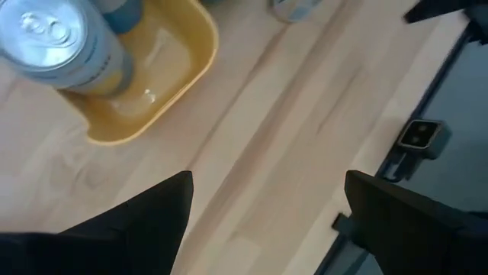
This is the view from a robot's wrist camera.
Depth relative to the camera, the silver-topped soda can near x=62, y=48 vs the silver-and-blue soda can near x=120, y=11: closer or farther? closer
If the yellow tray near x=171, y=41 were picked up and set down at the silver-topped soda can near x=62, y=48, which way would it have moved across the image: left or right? left
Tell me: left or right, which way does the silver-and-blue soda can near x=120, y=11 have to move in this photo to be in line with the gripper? right
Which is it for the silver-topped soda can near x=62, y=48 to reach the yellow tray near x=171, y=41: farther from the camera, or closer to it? farther
